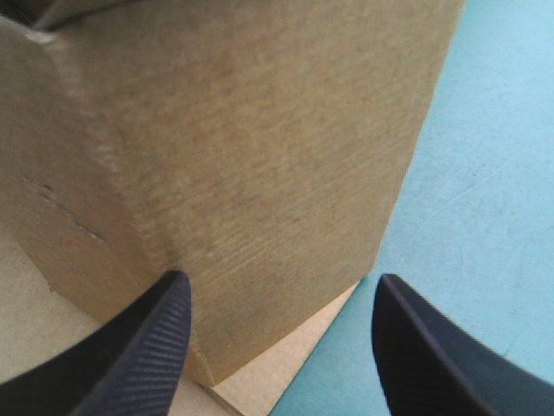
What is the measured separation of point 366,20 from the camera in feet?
0.35

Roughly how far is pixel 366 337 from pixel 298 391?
0.147 ft

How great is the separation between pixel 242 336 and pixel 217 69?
0.13 metres

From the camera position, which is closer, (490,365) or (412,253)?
(490,365)

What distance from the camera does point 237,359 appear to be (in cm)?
20.6

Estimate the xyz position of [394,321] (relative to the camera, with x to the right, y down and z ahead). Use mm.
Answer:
(27, 26, 103)

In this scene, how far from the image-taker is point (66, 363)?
7.5 centimetres

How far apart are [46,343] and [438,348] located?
9.04 inches

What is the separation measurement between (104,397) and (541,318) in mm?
235

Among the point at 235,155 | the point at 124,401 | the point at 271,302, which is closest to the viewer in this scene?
the point at 124,401

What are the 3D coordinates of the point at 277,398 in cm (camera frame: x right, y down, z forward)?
(0.0, 9.1, 21.4)

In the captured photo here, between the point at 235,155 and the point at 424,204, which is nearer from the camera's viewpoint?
the point at 235,155

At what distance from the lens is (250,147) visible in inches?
4.42

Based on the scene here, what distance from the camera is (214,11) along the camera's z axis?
81 millimetres

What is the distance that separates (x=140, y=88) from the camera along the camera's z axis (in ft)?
0.27

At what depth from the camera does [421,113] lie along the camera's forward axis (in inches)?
6.24

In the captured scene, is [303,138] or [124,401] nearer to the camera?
[124,401]

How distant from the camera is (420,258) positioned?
0.829ft

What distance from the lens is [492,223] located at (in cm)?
26.0

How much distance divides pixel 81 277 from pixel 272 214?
101 mm

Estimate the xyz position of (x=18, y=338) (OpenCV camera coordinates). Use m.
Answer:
(-0.143, 0.072, 0.246)

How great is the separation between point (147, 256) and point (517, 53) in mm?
322

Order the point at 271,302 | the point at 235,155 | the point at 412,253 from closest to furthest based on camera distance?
the point at 235,155, the point at 271,302, the point at 412,253
